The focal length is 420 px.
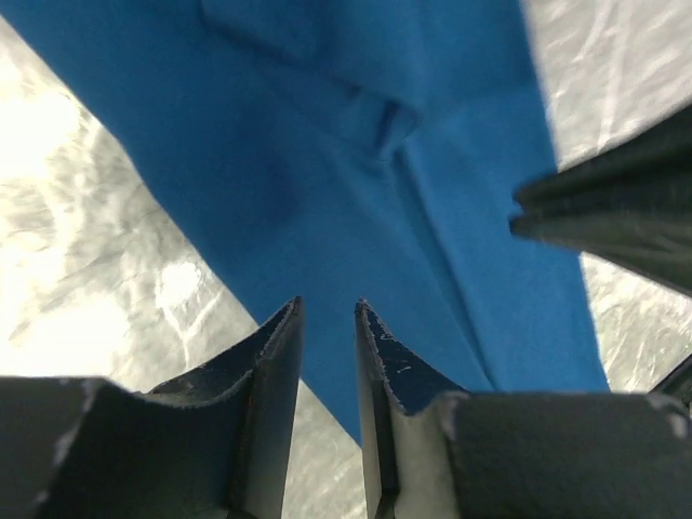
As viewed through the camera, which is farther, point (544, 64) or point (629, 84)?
point (629, 84)

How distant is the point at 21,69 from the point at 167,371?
13.4 centimetres

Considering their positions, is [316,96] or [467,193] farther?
[467,193]

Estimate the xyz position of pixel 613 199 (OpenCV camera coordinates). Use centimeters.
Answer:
(8.3, -1.9, 12.9)

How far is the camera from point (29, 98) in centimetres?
14.6

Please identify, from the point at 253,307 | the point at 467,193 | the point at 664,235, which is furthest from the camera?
the point at 467,193

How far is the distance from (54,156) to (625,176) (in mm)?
196

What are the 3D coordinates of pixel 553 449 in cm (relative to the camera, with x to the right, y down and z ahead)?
(1.5, 1.4, 3.1)

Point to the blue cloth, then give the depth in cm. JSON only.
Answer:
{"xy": [358, 184], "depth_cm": 20.6}

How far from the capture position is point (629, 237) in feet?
0.417

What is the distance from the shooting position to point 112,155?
163 millimetres

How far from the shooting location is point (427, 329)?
10.08 inches

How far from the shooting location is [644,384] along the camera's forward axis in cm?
45.0

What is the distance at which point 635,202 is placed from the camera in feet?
0.397

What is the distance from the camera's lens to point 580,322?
1.153 ft

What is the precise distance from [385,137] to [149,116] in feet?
0.346

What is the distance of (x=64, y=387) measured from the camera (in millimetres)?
34

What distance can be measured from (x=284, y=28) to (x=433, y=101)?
0.082 meters
